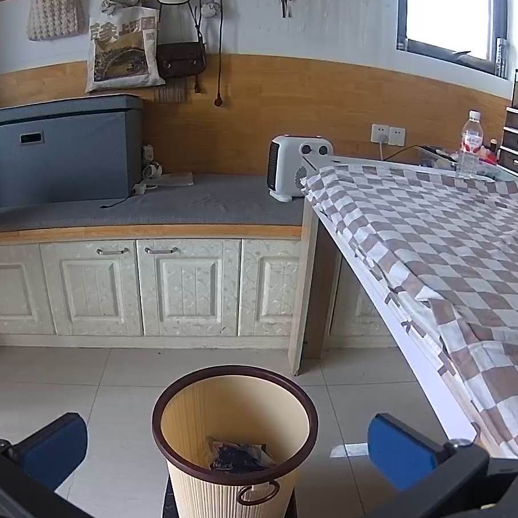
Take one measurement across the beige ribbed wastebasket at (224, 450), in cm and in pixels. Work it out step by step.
Actual span ≈ 21.5 cm
Opposite edges: (158, 450), (312, 450)
Apparent span = 312 − 158 = 154 px
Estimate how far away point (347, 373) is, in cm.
150.2
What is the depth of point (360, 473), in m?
1.116
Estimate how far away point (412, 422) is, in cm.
128.6
